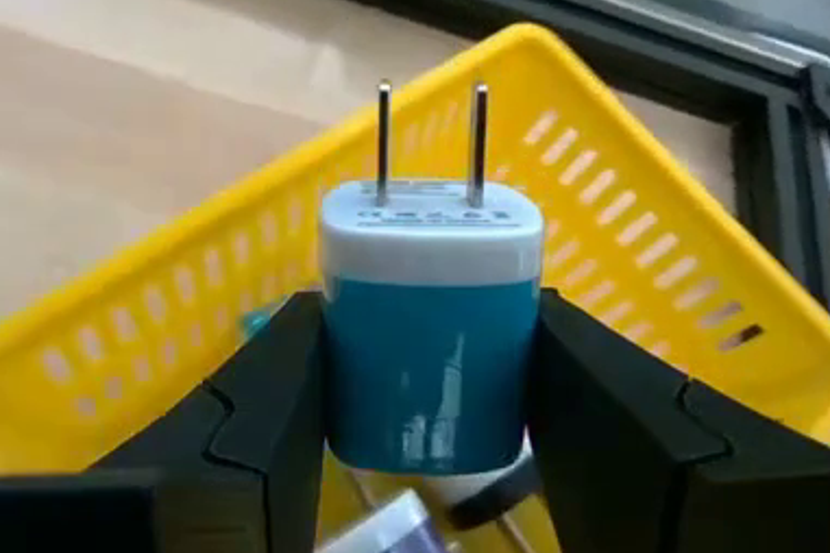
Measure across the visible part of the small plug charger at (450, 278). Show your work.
Actual size ≈ 2.8 cm
Edges: (323, 278), (539, 278)
Apparent size = 539 - 323 = 216 px
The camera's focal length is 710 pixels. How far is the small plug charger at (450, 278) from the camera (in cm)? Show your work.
Distance = focal length × actual size / apparent size = 710 × 2.8 / 216 = 9.2 cm
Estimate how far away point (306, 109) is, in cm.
22.1
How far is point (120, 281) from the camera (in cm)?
12.9
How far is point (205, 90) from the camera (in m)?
0.22
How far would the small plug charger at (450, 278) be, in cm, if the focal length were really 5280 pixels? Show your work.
Distance = focal length × actual size / apparent size = 5280 × 2.8 / 216 = 68.4 cm
